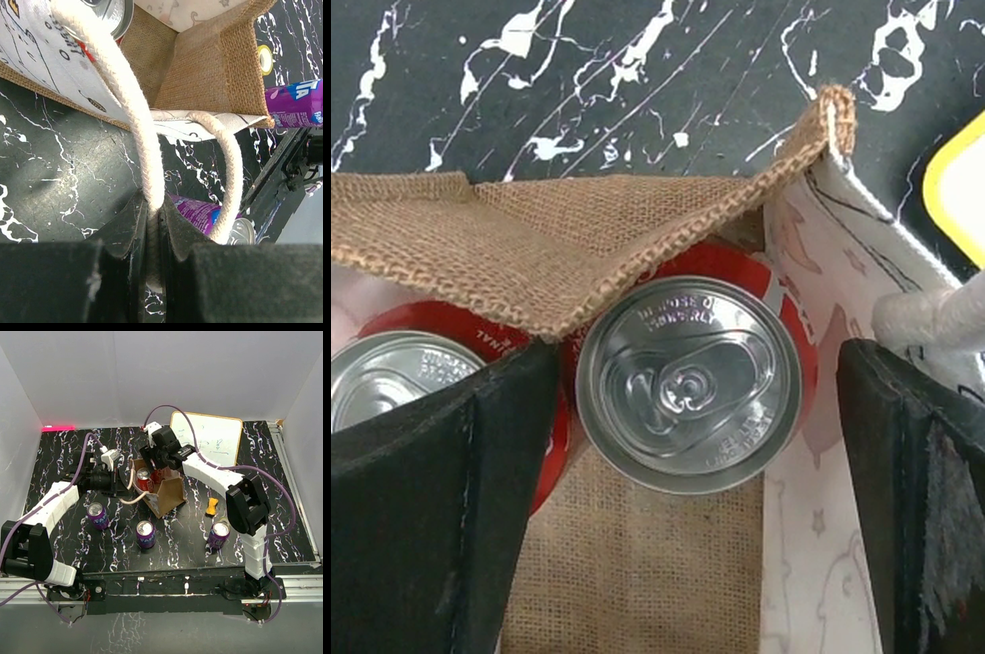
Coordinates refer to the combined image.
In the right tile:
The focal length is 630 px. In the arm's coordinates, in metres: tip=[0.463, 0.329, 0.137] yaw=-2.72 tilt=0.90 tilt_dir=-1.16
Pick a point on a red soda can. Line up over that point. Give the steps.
Red soda can: pixel (697, 382)
Where the gripper would land: (699, 350)
Gap right in the picture: about 0.000 m
Gap up in the picture: about -0.008 m
Picture right, in the arm's axes = (cos(yaw), sin(yaw)) = (cos(-2.72), sin(-2.72)) = (-0.912, -0.409)
Picture up, in the arm's axes = (-sin(yaw), cos(yaw)) = (0.409, -0.912)
Move = gap right * picture right + gap up * picture up = 0.000 * (-0.912, -0.409) + (-0.008) * (0.409, -0.912) = (-0.003, 0.007) m
New position = tip + move = (0.463, 0.329) + (-0.003, 0.007) = (0.460, 0.336) m
Length of the move = sqrt((-0.003)^2 + 0.007^2) = 0.008 m
Lined up before the move (within 0.02 m)? 0.008 < 0.02, so yes
